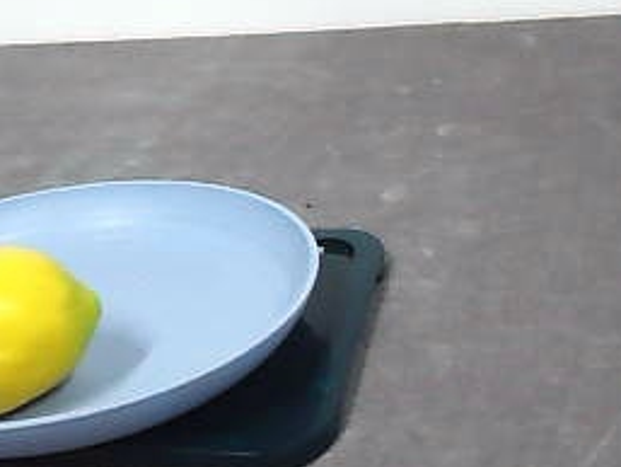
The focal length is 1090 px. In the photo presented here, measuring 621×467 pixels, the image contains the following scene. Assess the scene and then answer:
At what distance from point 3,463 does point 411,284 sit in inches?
7.10

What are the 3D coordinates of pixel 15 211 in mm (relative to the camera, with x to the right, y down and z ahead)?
(-131, -9, 486)

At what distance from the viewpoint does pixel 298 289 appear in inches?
15.63

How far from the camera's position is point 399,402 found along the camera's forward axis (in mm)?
376

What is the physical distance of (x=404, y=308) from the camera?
1.422ft

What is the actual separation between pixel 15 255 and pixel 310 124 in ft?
0.943

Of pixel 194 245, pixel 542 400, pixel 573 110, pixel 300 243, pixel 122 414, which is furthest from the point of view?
pixel 573 110

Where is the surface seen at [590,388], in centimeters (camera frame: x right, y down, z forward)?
(9.6, 5.3, 37.3)

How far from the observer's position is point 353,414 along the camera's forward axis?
372mm

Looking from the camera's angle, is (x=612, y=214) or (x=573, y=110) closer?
(x=612, y=214)

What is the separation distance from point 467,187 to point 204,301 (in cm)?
16.2

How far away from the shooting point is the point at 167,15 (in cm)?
80.8

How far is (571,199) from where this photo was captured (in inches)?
20.02

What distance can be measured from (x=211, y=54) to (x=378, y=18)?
12.0cm

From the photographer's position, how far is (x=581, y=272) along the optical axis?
44.6 centimetres

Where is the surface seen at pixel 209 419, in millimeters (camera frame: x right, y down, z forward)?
(-35, 63, 366)

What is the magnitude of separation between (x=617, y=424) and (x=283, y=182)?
251mm

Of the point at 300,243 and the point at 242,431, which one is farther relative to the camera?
the point at 300,243

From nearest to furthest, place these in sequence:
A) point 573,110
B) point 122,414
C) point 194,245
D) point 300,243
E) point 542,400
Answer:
point 122,414
point 542,400
point 300,243
point 194,245
point 573,110

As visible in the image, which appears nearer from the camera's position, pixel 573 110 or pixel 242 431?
pixel 242 431

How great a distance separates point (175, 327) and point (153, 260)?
0.187 ft

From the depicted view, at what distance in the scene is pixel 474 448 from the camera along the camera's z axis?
0.348m

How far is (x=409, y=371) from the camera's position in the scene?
1.289 ft
